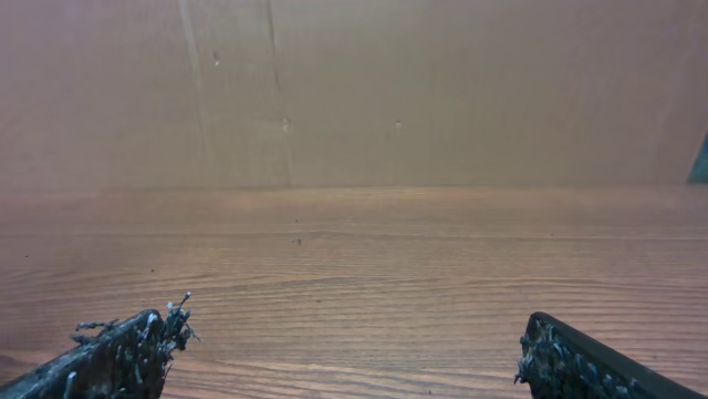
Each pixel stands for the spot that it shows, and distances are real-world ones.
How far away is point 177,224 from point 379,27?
43.1cm

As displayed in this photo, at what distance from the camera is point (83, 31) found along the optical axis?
57.7cm

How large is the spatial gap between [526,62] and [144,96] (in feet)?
2.056

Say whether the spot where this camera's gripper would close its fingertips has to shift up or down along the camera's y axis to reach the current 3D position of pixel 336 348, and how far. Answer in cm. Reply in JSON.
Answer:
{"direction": "down", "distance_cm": 10.1}

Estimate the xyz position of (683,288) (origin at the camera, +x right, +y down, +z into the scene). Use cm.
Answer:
(34.2, 9.4, 36.6)

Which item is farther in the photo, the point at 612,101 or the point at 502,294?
the point at 612,101

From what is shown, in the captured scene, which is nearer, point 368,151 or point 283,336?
point 283,336

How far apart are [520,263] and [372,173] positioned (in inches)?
11.61

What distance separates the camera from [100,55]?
592 mm

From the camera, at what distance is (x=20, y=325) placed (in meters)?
0.369

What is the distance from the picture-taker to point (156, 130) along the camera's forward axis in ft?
2.097

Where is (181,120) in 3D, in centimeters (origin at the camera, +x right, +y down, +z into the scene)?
(-29.6, -13.6, 62.7)

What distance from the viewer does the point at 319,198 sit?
61.1 centimetres

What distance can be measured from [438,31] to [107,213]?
0.610 metres

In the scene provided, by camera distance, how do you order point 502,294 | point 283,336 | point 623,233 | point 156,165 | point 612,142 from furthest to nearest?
1. point 156,165
2. point 612,142
3. point 623,233
4. point 502,294
5. point 283,336

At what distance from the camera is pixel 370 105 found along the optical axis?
58.7 centimetres

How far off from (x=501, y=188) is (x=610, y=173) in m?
0.182

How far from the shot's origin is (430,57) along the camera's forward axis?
0.547m

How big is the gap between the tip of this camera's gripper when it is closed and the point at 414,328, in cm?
26.5

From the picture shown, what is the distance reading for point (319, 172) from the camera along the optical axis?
25.33 inches

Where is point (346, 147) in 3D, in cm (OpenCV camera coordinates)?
(-0.7, -8.5, 62.0)

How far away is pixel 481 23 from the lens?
20.50 inches

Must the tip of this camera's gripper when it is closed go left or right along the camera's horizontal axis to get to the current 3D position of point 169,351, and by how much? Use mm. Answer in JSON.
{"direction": "left", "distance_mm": 47}

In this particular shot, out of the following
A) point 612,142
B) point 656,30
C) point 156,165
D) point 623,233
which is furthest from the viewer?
point 156,165

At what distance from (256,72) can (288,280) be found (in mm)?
352

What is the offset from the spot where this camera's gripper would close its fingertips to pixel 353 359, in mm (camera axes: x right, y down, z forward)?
(2, 105, 216)

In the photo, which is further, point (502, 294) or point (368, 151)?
point (368, 151)
